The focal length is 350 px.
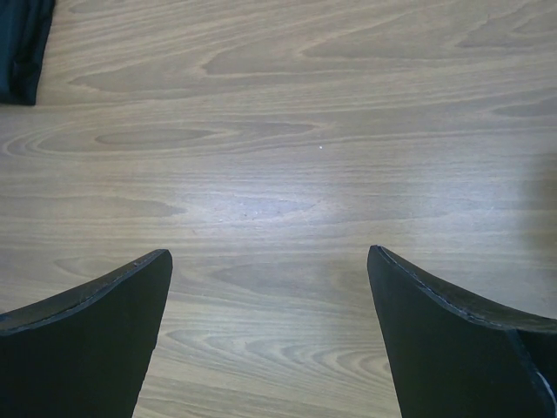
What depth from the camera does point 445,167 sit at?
27.8 centimetres

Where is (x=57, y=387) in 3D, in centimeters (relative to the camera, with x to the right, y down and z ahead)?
(-4.9, 3.8, 7.4)

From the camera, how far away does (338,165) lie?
30.6 centimetres

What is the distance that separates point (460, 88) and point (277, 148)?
163mm

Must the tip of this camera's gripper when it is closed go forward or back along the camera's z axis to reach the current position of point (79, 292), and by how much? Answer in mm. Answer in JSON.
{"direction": "back", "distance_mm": 54}

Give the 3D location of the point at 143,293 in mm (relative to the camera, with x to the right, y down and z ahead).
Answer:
(-47, 28, 119)

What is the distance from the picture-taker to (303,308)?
310 millimetres

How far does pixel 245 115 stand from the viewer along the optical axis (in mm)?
338

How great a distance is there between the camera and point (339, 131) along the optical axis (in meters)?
0.308

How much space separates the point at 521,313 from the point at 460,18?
289mm

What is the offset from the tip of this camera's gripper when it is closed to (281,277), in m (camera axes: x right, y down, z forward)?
(0.006, 0.041, 0.169)

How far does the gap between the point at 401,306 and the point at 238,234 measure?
0.238 metres

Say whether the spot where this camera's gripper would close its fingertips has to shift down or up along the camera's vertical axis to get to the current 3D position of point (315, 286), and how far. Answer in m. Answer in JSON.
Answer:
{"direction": "down", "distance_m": 0.047}

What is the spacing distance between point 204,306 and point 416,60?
29.7 centimetres

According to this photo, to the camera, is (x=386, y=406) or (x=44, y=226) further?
(x=44, y=226)

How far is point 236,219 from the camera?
0.336m

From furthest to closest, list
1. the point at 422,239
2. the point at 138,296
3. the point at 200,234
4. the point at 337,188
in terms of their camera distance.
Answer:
the point at 200,234, the point at 337,188, the point at 422,239, the point at 138,296

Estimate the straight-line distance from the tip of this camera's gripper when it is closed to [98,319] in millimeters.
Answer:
73

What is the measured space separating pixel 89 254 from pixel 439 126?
38.6 centimetres

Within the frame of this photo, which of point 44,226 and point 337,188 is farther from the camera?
point 44,226

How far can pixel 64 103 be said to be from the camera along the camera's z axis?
0.417 m

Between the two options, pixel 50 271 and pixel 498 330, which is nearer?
pixel 498 330

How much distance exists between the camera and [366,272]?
29.4 cm

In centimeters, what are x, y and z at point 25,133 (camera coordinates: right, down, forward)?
(-32.6, -10.0, 43.6)

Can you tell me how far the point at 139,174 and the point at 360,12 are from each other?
27.4 cm

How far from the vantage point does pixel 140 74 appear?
1.257ft

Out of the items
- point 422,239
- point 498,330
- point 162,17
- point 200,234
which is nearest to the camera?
point 498,330
